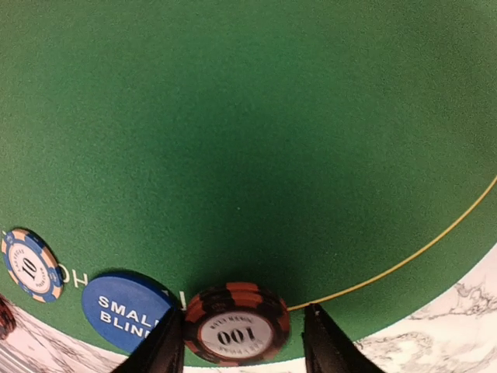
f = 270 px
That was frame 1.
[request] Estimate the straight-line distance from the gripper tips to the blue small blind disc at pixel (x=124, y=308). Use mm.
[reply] 51 mm
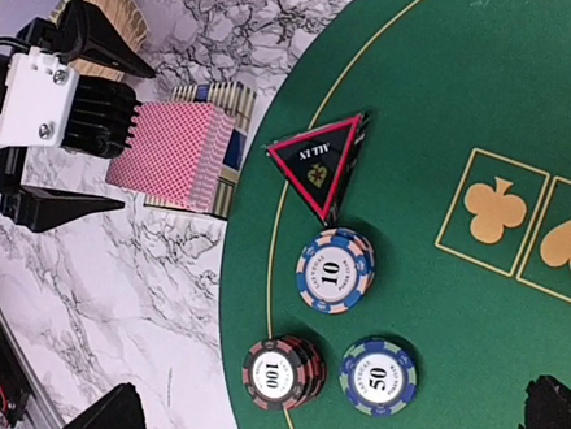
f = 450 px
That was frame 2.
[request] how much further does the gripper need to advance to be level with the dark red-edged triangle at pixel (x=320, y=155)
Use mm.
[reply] 174 mm
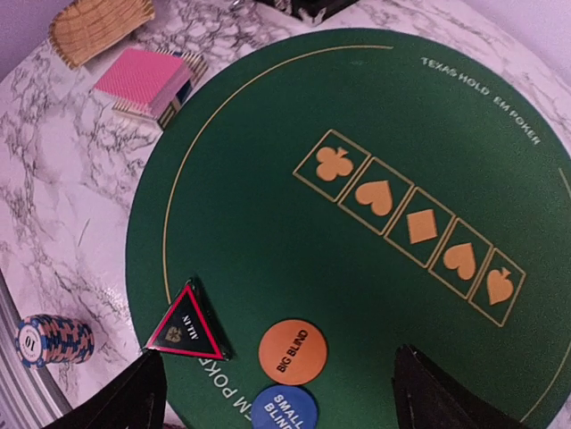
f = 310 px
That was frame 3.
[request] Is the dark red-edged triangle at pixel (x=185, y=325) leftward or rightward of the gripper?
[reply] Left
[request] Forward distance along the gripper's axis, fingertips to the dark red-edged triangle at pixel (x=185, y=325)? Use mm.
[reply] 89 mm
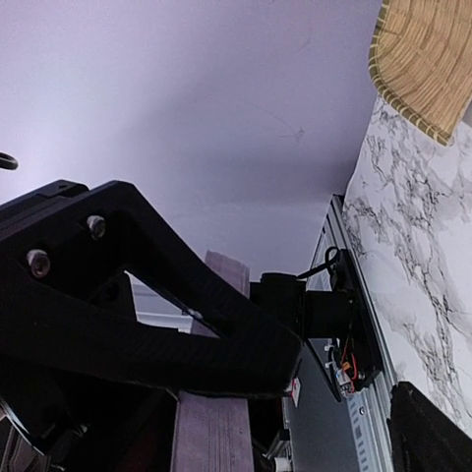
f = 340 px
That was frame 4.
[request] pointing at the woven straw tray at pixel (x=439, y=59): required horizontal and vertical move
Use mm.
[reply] Right: 140 mm / up: 117 mm
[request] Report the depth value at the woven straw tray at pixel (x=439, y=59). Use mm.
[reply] 254 mm
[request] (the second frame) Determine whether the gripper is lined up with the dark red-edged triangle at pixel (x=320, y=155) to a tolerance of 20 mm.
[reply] Yep
